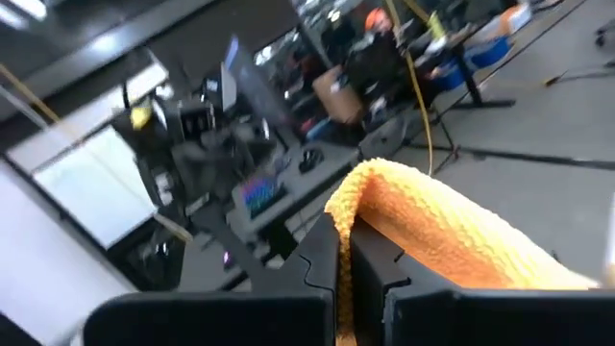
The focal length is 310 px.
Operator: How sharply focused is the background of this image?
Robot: Blurred and out of focus
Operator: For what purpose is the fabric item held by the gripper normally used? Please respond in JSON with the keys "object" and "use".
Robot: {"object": "towel", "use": "drying or wiping"}
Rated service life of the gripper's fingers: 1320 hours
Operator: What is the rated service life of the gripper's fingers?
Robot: The rated service life of the gripper's fingers is 1320 hours.
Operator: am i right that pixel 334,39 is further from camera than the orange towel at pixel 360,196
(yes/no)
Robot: Yes
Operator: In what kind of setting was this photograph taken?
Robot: An indoor workshop or laboratory
